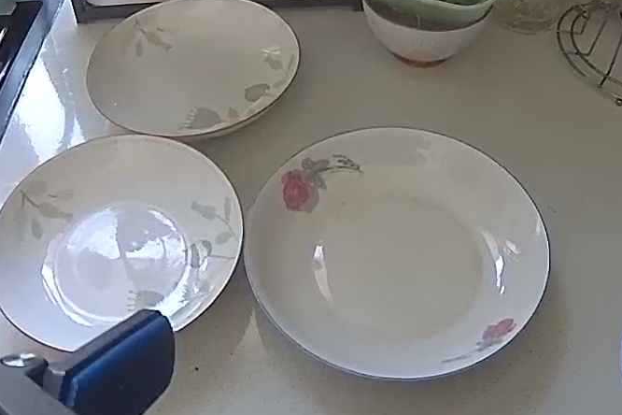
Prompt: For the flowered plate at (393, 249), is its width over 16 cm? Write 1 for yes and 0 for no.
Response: 1

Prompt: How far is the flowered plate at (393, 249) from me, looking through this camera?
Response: About 484 mm

